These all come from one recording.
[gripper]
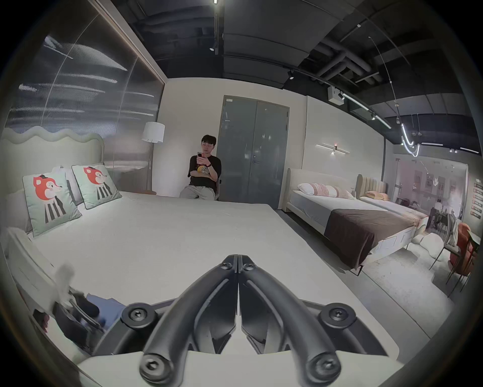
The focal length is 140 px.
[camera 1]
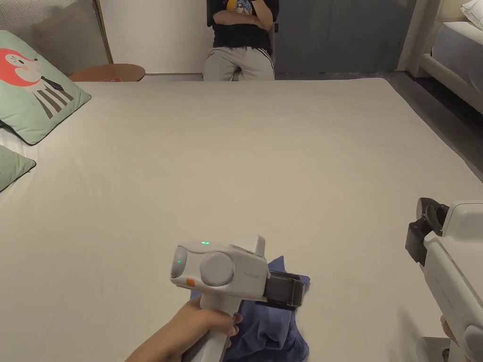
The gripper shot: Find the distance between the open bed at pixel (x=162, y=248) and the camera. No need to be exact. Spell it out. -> Fifty centimetres
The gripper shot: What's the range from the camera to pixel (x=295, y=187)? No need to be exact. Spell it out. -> Two hundred eighty-two centimetres
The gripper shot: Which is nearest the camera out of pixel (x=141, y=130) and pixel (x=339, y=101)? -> Pixel (x=141, y=130)
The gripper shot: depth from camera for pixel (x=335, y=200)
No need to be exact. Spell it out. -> Two hundred fourteen centimetres
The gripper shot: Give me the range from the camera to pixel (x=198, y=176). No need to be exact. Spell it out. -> One hundred seventy-five centimetres
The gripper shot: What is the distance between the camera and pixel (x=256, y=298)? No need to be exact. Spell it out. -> Seven centimetres
